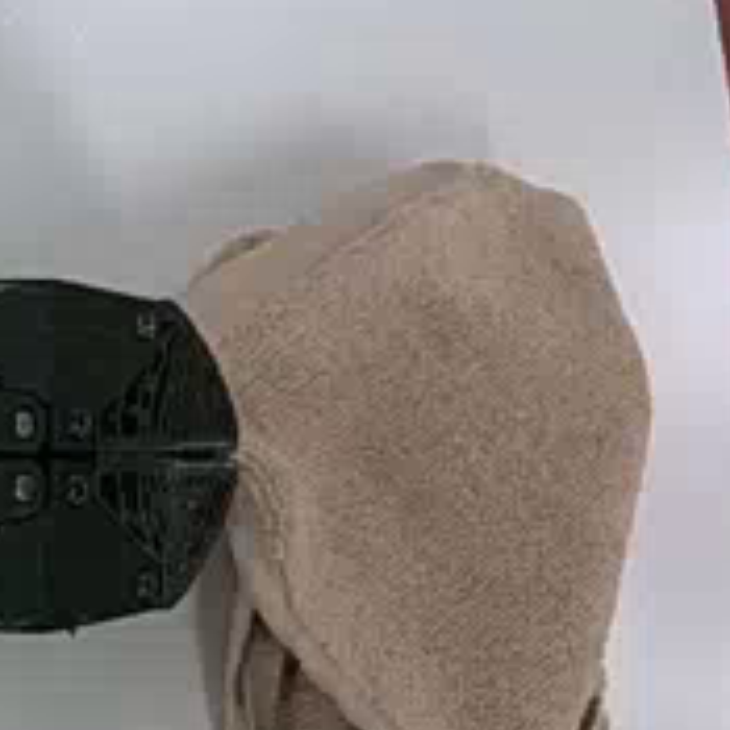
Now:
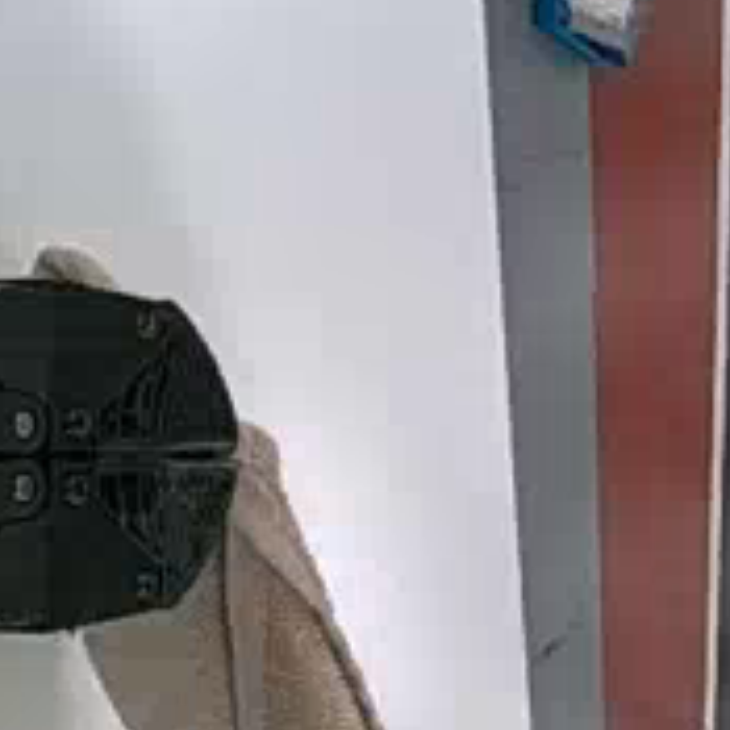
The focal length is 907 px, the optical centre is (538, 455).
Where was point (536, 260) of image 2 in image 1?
hidden
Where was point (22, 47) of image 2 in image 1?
out of view
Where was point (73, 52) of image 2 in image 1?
out of view
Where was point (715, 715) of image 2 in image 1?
out of view
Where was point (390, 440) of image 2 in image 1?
[640, 180]
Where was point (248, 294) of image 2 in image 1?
out of view
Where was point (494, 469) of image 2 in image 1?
out of view
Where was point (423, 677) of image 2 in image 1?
[704, 455]
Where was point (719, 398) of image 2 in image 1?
out of view
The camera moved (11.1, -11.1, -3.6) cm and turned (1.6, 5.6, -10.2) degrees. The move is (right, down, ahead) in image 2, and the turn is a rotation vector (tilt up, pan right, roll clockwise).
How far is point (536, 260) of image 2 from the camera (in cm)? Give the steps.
Match in image 1: hidden, so can't triangulate
Depth ≈ 204.6 cm
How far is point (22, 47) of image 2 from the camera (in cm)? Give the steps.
Match in image 1: out of view, so can't triangulate
Depth ≈ 31.9 cm
